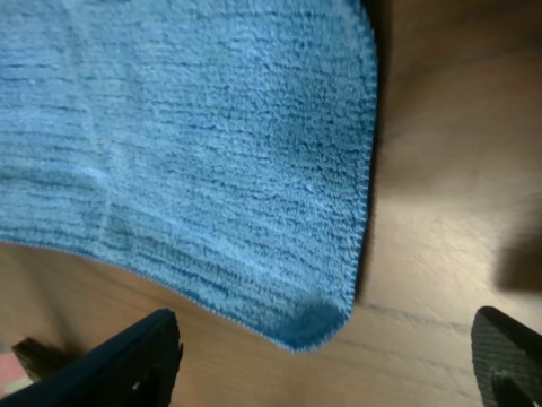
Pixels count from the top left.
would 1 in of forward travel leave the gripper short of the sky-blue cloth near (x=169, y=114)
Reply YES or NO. YES
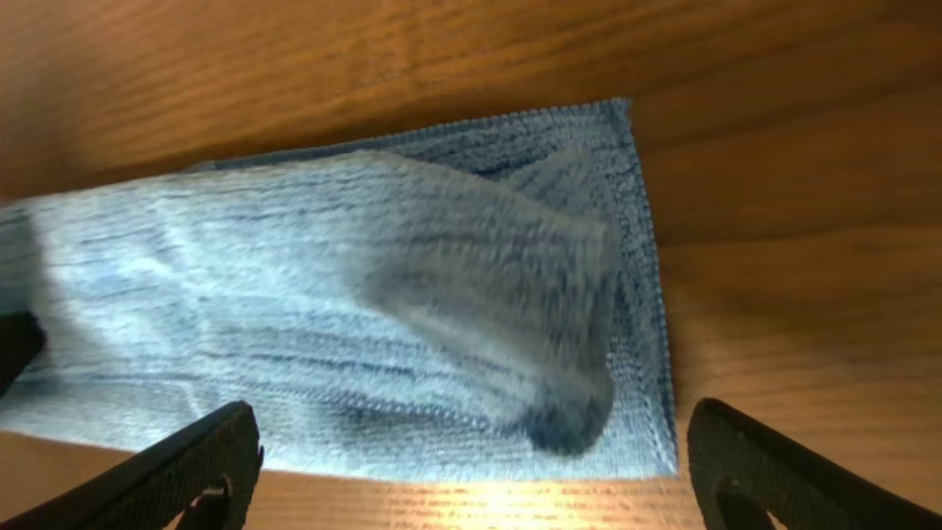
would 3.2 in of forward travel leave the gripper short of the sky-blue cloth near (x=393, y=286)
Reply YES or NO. NO
